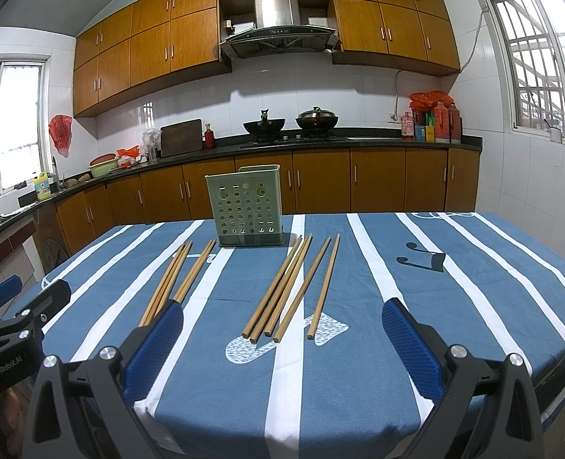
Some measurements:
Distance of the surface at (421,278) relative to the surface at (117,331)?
17.1 inches.
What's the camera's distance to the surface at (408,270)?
13.2 inches.
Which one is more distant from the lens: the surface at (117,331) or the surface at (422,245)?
The surface at (422,245).
